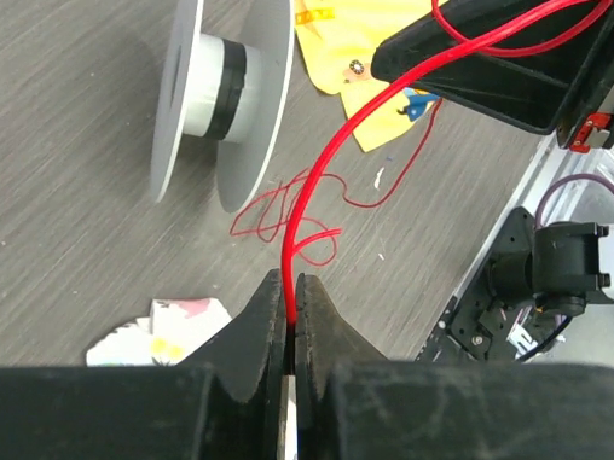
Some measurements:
point (417, 297) observed depth: 583 millimeters.
point (308, 19) depth (from camera): 575 millimeters.
estimated 3D distance, point (348, 31) to point (430, 47): 399 millimeters.
Euclidean point (91, 333)–point (398, 292): 312 millimeters.
greater camera distance (point (398, 292), point (91, 333)): Point (398, 292).
distance from camera to point (539, 232): 536 millimeters.
distance from point (417, 297) to point (308, 19): 332 millimeters.
